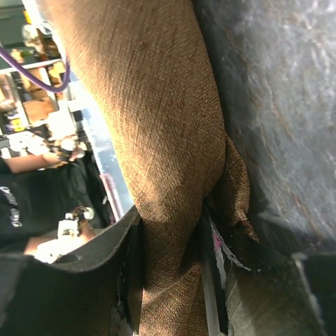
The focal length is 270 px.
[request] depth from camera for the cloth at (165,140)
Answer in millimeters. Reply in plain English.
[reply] Along the camera's viewing axis, the cloth at (165,140) is 97 mm out.
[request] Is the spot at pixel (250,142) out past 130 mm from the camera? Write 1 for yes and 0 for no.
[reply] 0
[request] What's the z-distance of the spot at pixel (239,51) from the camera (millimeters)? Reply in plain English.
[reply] Looking through the camera, the spot at pixel (239,51) is about 90 mm away.
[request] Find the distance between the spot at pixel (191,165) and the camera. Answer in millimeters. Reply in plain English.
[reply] The spot at pixel (191,165) lies at roughly 102 mm from the camera.
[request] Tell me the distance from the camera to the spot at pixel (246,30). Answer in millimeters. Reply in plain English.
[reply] Looking through the camera, the spot at pixel (246,30) is about 84 mm away.
